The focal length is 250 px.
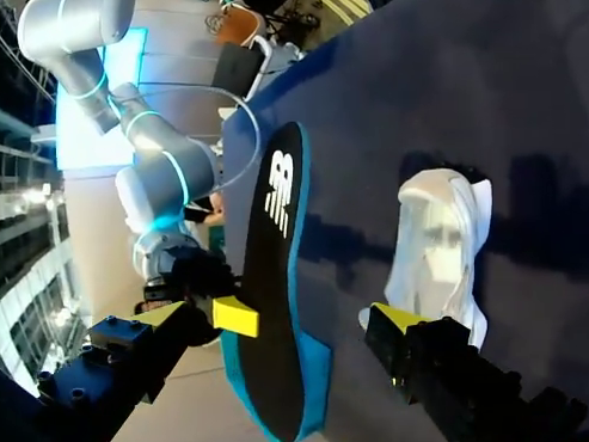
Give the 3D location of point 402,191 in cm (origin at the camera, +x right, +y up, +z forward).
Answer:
(9.6, 2.5, 21.1)

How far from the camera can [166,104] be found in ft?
5.644

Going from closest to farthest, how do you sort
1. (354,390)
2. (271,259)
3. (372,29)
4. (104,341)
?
(104,341) < (271,259) < (372,29) < (354,390)

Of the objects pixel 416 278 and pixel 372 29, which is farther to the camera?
pixel 372 29

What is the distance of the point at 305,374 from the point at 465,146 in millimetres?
293

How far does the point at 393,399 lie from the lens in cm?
34.5

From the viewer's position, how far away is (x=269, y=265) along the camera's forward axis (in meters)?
0.165

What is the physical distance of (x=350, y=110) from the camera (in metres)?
0.400

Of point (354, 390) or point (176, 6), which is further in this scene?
point (176, 6)

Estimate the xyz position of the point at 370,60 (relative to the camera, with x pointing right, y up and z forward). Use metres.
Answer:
(0.130, 0.262, 0.342)

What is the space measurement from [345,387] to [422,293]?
31.8 centimetres

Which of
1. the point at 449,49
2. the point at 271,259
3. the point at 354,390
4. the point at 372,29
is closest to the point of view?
the point at 271,259

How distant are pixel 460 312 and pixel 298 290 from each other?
0.431 m

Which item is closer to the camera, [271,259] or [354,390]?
[271,259]

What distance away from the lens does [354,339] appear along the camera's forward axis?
433 mm

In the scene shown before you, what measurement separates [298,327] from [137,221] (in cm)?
33.1

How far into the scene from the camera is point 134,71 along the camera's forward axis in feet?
4.169

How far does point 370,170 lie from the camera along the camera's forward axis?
38.1cm

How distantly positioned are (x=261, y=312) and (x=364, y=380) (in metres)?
0.373

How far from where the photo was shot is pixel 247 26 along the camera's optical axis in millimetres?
1362

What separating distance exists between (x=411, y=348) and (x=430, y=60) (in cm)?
35.1

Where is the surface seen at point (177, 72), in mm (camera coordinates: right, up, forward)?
(-975, 1252, 1694)

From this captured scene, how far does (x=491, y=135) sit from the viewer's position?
8.40 inches
